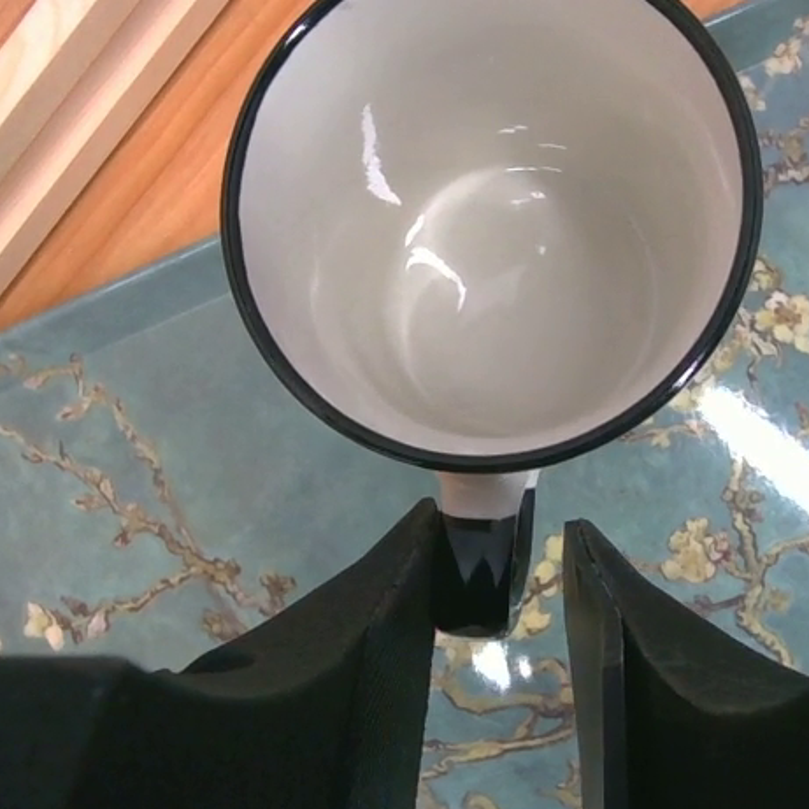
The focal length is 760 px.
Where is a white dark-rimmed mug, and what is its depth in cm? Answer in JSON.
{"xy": [493, 174], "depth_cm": 14.1}
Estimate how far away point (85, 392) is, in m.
0.228
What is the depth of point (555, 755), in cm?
21.4
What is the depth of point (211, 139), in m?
0.230
